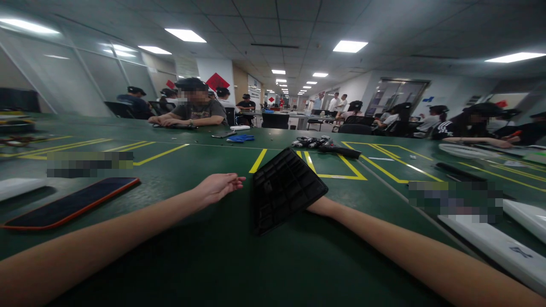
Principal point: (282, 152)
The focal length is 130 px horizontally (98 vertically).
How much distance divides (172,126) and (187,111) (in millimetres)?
399

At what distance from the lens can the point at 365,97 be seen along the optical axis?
20.844 ft

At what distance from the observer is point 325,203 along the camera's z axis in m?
0.273

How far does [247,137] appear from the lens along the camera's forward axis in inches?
32.94

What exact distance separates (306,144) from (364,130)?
131.0 centimetres

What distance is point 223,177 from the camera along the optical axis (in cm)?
30.9

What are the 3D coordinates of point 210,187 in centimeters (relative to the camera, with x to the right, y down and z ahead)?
(-14.3, 9.3, 26.4)

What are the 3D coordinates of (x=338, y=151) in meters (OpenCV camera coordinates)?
(0.283, -0.009, 0.673)

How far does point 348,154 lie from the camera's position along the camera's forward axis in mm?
652

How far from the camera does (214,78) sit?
5.166 m

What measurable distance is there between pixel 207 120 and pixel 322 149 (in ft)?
3.390

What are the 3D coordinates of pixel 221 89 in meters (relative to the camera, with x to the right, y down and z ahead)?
(-1.073, -1.475, 2.311)

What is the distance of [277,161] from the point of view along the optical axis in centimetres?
37.7

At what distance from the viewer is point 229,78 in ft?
16.727

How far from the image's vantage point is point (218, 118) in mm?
1241
